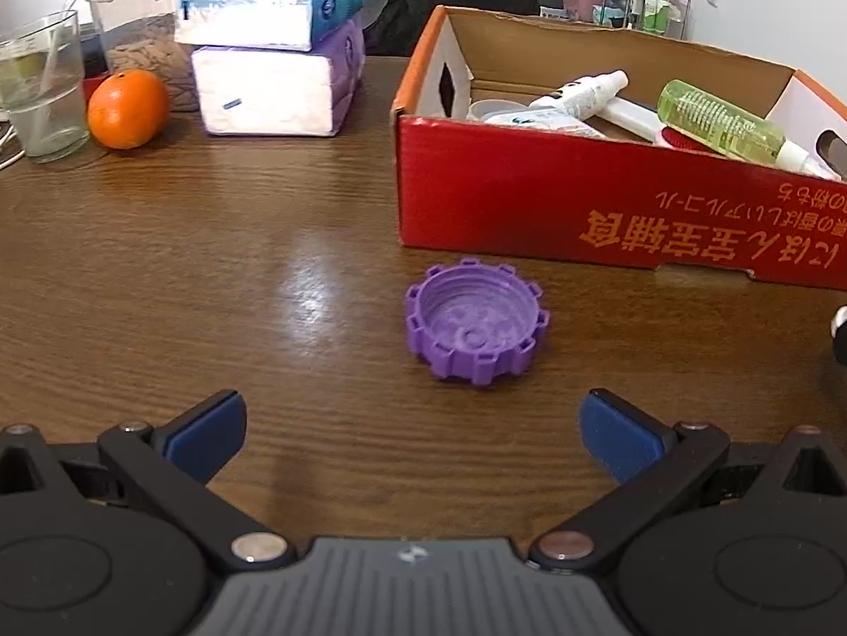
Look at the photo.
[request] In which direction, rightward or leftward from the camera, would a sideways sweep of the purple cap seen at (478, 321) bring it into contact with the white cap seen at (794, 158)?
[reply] Rightward.
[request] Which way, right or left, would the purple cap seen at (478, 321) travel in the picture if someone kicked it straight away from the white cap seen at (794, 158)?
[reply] Left.
